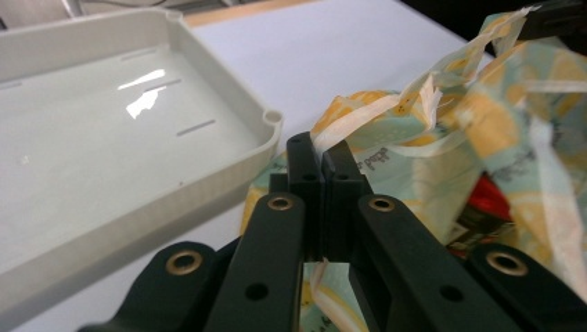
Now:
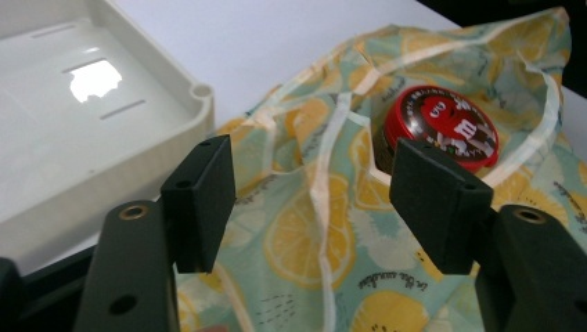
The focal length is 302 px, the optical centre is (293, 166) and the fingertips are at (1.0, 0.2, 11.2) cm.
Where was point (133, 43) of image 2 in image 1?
[208, 69]
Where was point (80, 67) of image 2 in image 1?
[160, 87]
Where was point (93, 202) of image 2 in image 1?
[175, 211]
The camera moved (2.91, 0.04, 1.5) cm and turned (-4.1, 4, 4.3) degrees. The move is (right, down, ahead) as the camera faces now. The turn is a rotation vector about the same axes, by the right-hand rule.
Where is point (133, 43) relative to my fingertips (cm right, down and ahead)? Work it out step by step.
Match in image 1: (208, 69)
Lens distortion: small
Corrected for the turn = (208, 69) rotated by (4.1, -4, -4.3) degrees = (174, 50)
Parallax in x = 174 - 133 = 41 px
Pixels from centre = 174 - 293 = -119 px
Depth = (focal length × move right - pixels from centre × move ahead) / parallax = (302 × 2.91 - (-119) × 1.5) / 41 = (878.82 - (-178.5)) / 41 = 1057.32 / 41 = 25.8 cm
Right of the camera ≈ -13.8 cm
Down from the camera ≈ -10.7 cm
From the fingertips = (right, down, depth) - fingertips = (-13.8, -10.7, 25.8) - (1.0, 0.2, 11.2) = (-14.8, -10.9, 14.6) cm
Between the fingers? no
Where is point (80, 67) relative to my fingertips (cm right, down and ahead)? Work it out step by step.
Match in image 1: (160, 87)
Lens distortion: small
Corrected for the turn = (160, 87) rotated by (4.1, -4, -4.3) degrees = (124, 72)
Parallax in x = 124 - 80 = 44 px
Pixels from centre = 124 - 293 = -169 px
Depth = (focal length × move right - pixels from centre × move ahead) / parallax = (302 × 2.91 - (-169) × 1.5) / 44 = (878.82 - (-253.5)) / 44 = 1132.32 / 44 = 25.7 cm
Right of the camera ≈ -18.3 cm
Down from the camera ≈ -8.6 cm
From the fingertips = (right, down, depth) - fingertips = (-18.3, -8.6, 25.7) - (1.0, 0.2, 11.2) = (-19.3, -8.8, 14.5) cm
Between the fingers? no
